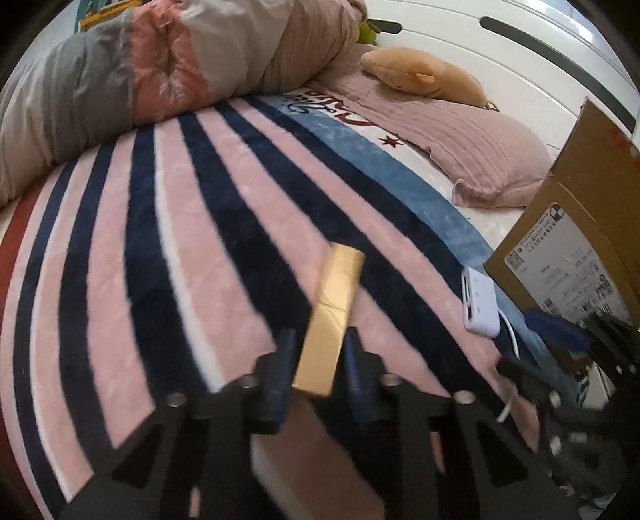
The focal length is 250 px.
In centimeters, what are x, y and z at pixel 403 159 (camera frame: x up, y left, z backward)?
(14.0, -10.6, -27.4)

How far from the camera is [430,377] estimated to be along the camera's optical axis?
120 millimetres

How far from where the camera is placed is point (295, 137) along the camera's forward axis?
0.271 meters

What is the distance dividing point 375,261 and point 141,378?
160 mm

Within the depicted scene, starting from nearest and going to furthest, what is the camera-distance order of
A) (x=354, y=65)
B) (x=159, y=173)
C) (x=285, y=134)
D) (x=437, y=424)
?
(x=437, y=424) → (x=159, y=173) → (x=285, y=134) → (x=354, y=65)

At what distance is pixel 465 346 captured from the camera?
13.5 centimetres

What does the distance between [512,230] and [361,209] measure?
0.128m

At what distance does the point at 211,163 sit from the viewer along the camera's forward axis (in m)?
0.212

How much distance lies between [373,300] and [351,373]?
6.4cm

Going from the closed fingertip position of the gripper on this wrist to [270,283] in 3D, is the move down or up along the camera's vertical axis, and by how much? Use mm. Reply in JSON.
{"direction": "up", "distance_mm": 28}

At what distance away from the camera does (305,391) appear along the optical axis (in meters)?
0.099

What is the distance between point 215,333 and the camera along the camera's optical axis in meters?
0.116

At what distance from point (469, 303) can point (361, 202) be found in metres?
0.121

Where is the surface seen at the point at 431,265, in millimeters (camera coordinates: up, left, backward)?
(4, -85, -173)

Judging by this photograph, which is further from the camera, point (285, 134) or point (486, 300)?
point (285, 134)

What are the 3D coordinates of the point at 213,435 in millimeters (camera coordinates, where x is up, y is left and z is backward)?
(-45, 29, -52)

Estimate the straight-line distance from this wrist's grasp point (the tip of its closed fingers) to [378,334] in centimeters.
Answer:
3.4

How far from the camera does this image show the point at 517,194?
22.8 centimetres

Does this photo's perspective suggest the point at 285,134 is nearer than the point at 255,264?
No

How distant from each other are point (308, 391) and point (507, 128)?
1.388 feet

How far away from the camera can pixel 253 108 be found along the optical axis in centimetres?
33.0

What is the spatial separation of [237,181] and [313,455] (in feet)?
0.680

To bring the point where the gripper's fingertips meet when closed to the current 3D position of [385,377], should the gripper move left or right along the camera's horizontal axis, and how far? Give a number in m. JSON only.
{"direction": "right", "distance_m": 0.024}

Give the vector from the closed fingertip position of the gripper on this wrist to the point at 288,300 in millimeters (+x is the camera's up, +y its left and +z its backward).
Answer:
(18, 17, -6)

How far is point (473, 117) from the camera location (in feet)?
0.807

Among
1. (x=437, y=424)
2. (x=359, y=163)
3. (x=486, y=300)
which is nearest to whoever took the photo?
(x=437, y=424)
